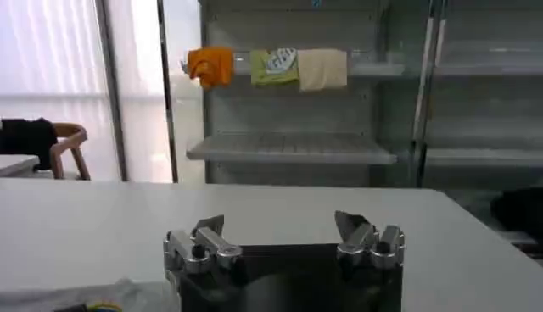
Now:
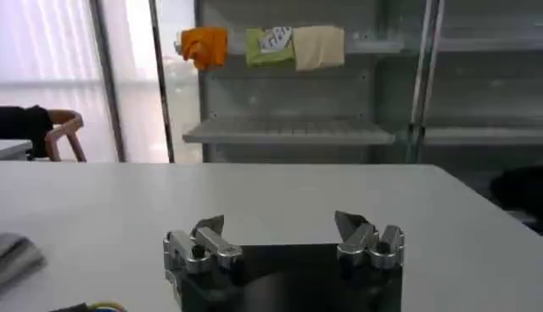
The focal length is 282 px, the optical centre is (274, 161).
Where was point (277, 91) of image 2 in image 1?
[279, 110]
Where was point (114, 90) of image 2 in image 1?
[118, 104]
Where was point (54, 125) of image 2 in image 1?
[59, 139]
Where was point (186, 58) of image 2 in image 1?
[192, 77]
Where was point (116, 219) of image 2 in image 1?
[123, 242]
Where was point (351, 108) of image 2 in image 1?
[353, 127]
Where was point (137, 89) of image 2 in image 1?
[141, 103]
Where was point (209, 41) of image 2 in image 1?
[215, 62]
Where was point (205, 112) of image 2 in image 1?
[209, 128]
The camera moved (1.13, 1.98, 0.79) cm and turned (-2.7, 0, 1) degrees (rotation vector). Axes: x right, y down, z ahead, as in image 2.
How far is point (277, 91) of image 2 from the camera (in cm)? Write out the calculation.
Same point in image 1: (279, 110)
Lens distortion: small
With the camera's turn undone = (279, 110) rotated by (2.7, 0, -1) degrees = (278, 96)
Shift in y = 96 − 91 = 5 px, too small to triangulate
Depth ≈ 149.0 cm
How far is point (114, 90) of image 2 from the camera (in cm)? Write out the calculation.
Same point in image 1: (118, 104)
Lens distortion: small
With the camera's turn undone = (118, 104) rotated by (2.7, 0, -1) degrees = (115, 93)
Shift in y = 93 − 90 = 3 px, too small to triangulate
Depth ≈ 180.3 cm
